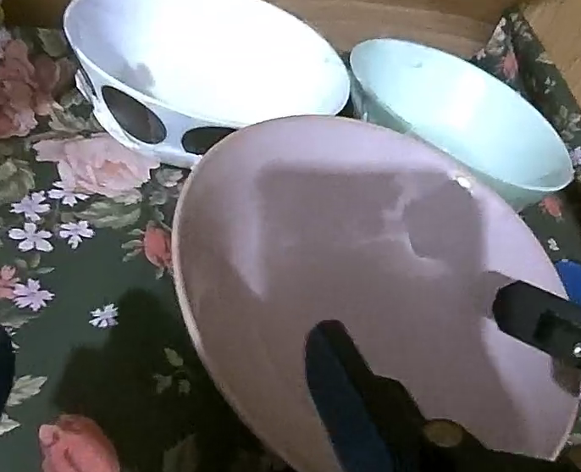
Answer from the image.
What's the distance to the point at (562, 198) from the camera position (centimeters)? Approx. 35.0 centimeters.
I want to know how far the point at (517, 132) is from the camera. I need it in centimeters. Approx. 31.7 centimeters.
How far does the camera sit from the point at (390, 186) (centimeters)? Approx. 22.2 centimeters.
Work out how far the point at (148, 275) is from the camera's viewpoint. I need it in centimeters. Approx. 19.3 centimeters.
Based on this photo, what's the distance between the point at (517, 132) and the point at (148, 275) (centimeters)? Approx. 25.5 centimeters.
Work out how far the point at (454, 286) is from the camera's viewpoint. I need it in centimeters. Approx. 22.0 centimeters.
